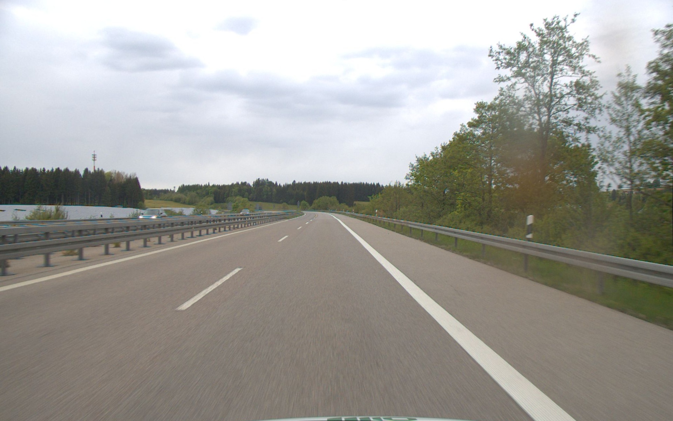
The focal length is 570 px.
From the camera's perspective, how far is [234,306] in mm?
8997

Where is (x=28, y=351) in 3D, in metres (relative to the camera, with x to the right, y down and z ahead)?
(-3.32, 1.45, 5.98)

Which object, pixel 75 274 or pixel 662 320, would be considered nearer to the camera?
pixel 662 320

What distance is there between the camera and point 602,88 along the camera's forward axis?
30950mm

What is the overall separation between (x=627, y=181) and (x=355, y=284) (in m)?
10.3

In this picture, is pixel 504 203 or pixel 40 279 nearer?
pixel 40 279

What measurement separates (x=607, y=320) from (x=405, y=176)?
210 feet

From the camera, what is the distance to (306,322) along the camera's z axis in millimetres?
7781

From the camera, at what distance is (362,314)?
27.8ft

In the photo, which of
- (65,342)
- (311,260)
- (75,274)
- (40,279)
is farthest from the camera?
(311,260)

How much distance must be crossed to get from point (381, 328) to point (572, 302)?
4.10 metres

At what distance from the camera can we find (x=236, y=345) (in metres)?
6.37

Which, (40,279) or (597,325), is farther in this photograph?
(40,279)

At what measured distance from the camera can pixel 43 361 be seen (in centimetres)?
559

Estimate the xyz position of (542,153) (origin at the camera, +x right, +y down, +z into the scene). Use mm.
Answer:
(11512, -2913, 32595)

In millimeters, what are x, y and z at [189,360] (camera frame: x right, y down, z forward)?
(-1552, 1483, 5758)

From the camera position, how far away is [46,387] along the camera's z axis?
484cm

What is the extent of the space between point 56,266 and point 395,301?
975 centimetres

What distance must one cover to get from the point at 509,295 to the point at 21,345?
25.6 feet

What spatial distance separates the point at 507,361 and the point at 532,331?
1679 mm

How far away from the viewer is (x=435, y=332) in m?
7.18

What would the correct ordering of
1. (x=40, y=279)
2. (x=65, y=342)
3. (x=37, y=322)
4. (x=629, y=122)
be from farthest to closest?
(x=629, y=122)
(x=40, y=279)
(x=37, y=322)
(x=65, y=342)

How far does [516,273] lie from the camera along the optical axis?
1441 cm
